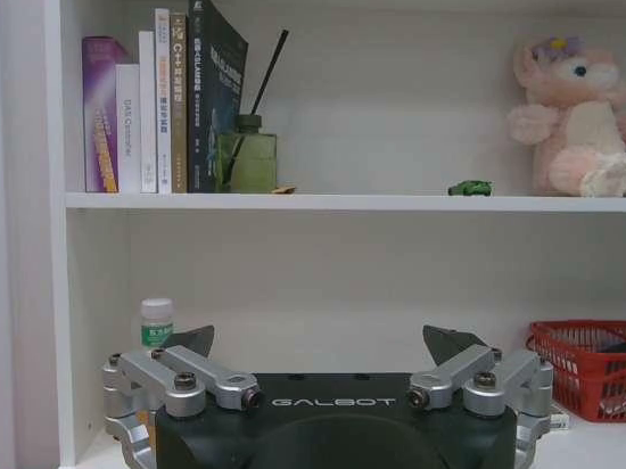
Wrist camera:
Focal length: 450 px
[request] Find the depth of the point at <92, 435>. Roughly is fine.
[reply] 61 cm
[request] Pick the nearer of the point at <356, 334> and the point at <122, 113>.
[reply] the point at <122, 113>
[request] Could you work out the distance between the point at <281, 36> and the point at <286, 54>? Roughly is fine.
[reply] 11 cm
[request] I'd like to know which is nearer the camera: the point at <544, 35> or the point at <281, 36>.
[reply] the point at <281, 36>
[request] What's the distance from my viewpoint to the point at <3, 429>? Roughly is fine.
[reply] 77 cm
